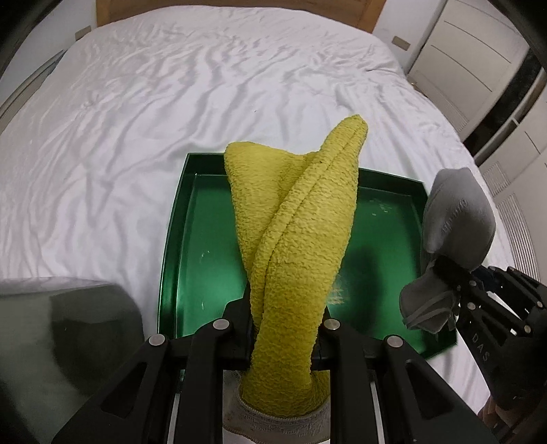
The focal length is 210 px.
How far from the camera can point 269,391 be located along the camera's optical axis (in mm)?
60

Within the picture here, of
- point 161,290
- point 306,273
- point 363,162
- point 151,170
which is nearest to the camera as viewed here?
point 306,273

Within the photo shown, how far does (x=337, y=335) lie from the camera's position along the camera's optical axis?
2.71 inches

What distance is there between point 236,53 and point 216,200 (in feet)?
1.392

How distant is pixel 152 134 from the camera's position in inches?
8.31

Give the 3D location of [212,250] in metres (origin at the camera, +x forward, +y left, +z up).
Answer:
(0.175, 0.052, -0.024)

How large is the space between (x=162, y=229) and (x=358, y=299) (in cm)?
18.8

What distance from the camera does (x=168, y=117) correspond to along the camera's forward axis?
0.752ft

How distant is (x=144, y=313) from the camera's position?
0.134m

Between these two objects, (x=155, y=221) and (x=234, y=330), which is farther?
(x=155, y=221)

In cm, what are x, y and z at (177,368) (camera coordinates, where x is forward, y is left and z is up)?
(6.1, 3.8, -5.6)

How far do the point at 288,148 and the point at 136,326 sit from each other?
0.237 metres

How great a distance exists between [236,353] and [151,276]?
0.121 meters

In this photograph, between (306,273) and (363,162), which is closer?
(306,273)

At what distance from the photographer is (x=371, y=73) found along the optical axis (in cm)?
49.1

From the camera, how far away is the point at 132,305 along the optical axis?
133mm

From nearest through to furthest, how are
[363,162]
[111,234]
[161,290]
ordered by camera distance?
[161,290]
[111,234]
[363,162]

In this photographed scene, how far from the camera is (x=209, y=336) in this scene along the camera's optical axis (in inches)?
2.65

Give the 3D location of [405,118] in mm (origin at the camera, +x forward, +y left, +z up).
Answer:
(368, -295, 237)

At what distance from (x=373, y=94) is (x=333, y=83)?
111mm

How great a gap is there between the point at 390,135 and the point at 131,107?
0.426 metres

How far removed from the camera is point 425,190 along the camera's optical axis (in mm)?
225

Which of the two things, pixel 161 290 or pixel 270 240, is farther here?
pixel 161 290
